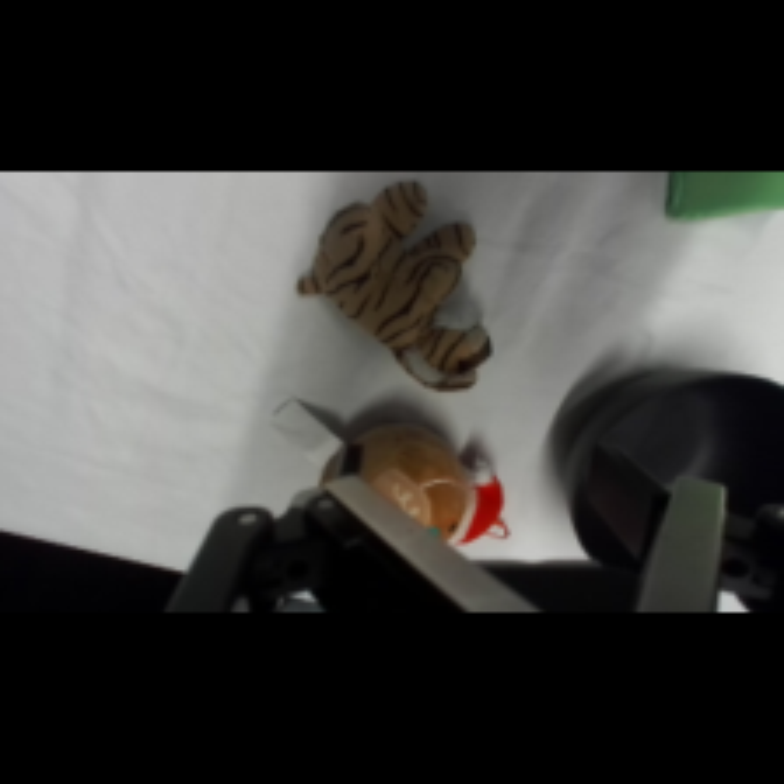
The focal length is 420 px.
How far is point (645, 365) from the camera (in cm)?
33.7
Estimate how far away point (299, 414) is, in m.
0.33
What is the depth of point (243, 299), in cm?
30.4
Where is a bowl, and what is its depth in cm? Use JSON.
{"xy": [673, 439], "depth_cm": 35.2}
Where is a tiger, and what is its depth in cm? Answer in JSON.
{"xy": [400, 281], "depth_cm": 24.6}
